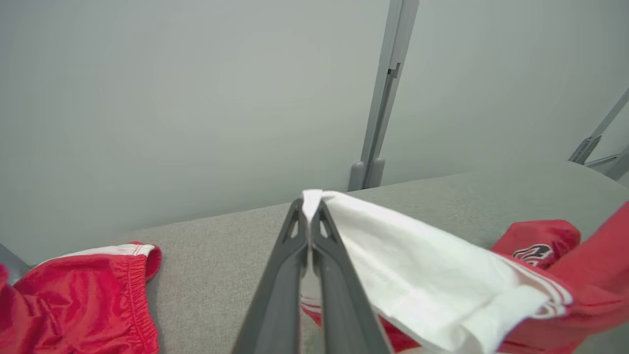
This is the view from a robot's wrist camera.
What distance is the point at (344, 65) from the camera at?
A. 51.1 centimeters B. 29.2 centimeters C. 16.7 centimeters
A
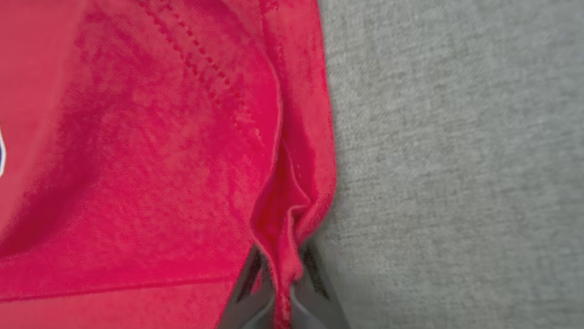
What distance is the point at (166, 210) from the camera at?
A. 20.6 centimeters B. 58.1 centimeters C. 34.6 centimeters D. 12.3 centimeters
D
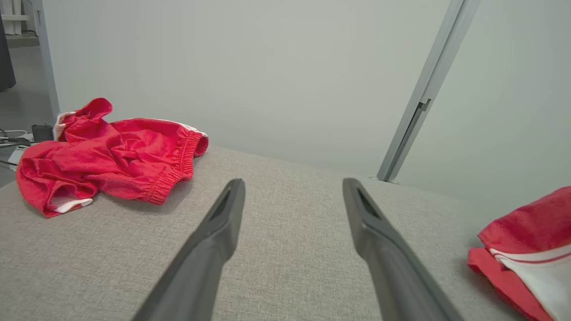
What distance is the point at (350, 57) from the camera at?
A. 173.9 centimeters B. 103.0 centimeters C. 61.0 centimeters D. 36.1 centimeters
C
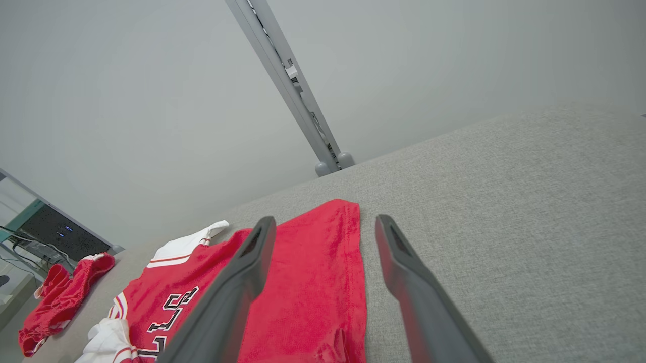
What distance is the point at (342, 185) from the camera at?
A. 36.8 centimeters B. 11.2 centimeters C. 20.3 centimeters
A
